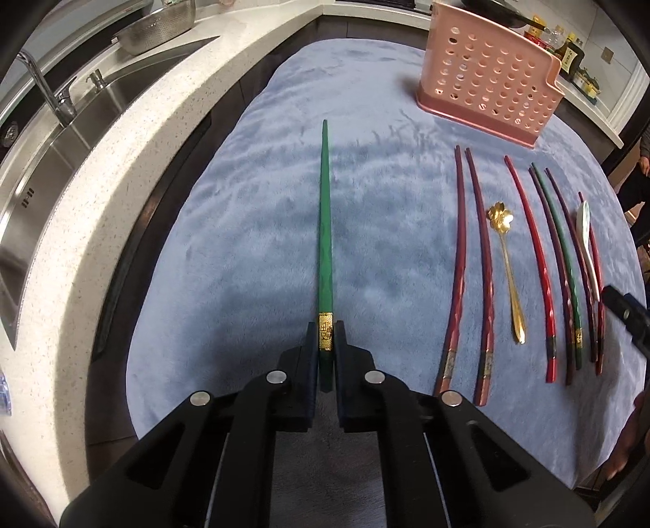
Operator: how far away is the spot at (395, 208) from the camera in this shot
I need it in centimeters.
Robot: 18.2
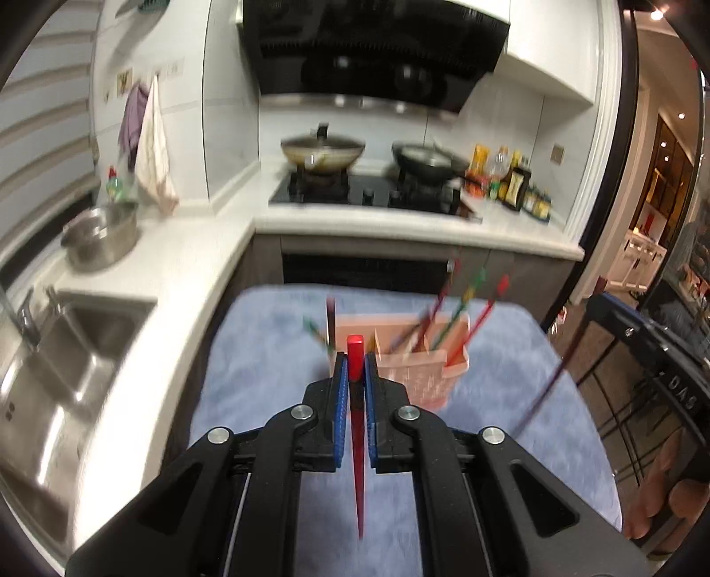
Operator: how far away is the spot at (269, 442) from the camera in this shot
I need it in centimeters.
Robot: 6.4
